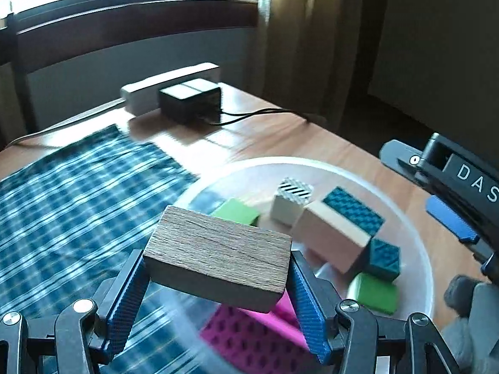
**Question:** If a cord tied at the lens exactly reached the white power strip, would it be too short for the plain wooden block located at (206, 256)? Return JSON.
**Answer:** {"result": "no"}

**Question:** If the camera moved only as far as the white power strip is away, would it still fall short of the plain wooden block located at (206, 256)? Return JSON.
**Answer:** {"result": "no"}

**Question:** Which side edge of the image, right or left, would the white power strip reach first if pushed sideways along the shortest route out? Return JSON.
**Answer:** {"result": "left"}

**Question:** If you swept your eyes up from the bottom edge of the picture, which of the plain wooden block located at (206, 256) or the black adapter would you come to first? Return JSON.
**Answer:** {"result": "the plain wooden block"}

